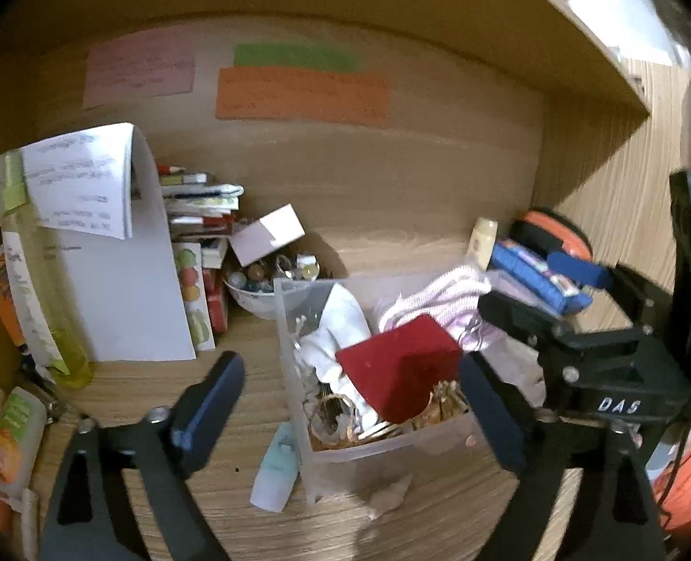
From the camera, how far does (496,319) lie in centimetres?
13.5

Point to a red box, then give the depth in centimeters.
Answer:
(400, 367), 16.8 centimeters

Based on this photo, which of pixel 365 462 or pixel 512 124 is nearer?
pixel 365 462

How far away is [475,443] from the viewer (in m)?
0.19

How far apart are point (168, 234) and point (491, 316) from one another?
223 mm

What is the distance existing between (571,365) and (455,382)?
7.5cm

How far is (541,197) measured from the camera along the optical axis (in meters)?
0.43

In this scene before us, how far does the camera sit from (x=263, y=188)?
323 mm

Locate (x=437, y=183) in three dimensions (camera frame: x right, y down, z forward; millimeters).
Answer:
(132, -140, 391)

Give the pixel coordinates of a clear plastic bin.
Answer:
(305, 448)

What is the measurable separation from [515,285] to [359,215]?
218 millimetres

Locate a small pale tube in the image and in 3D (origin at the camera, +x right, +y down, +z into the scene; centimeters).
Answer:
[276, 471], at (-4.5, 12.5, 15.7)

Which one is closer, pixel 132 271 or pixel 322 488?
pixel 322 488

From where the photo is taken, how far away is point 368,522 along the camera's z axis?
139mm

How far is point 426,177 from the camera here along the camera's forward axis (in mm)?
381

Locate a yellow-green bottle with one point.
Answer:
(43, 281)

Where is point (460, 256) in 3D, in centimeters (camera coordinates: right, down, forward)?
(19.6, -4.1, 46.9)

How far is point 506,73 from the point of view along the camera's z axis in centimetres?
32.3

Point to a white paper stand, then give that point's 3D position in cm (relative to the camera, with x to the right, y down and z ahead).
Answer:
[129,281], at (-18.2, 0.2, 19.7)

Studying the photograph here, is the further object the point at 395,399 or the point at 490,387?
the point at 395,399

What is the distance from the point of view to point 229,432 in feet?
0.62

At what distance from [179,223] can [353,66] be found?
0.26m
